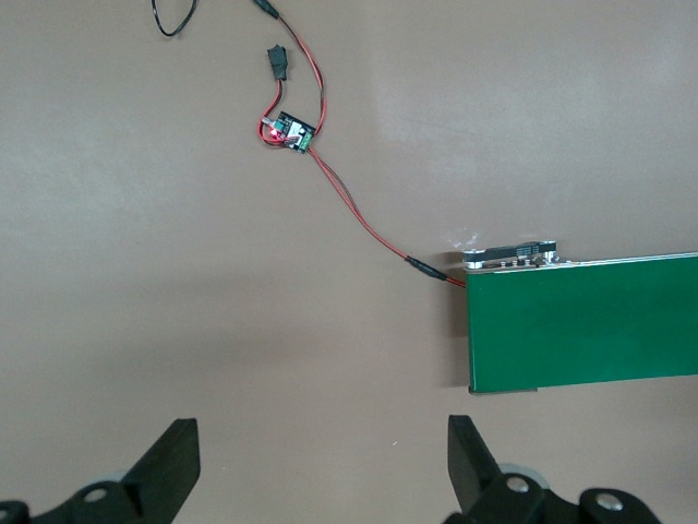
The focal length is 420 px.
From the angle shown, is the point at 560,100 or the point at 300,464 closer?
the point at 560,100

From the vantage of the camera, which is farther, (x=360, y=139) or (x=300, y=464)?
(x=300, y=464)

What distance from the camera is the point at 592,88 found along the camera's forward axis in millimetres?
526

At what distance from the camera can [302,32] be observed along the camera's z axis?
515mm

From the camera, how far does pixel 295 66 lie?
1.711 feet

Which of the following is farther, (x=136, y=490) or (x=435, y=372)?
(x=435, y=372)

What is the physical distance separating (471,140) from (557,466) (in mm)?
481

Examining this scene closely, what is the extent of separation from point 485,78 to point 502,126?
6.2cm

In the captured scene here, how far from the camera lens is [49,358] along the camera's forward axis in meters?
0.58

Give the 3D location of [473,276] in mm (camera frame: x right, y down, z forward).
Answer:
(143, 12, 497)

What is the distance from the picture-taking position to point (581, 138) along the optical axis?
0.54 m

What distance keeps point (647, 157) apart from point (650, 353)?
0.25 metres

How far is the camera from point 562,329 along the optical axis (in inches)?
19.81

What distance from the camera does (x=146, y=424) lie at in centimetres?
59.8

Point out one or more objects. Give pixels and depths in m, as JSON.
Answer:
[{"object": "small circuit board", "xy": [293, 133], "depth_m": 0.525}]

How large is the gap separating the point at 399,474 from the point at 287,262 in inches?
13.70

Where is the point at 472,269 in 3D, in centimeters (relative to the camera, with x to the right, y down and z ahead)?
(14.2, 0.3, 49.9)

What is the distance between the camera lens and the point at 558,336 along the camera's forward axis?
505 mm
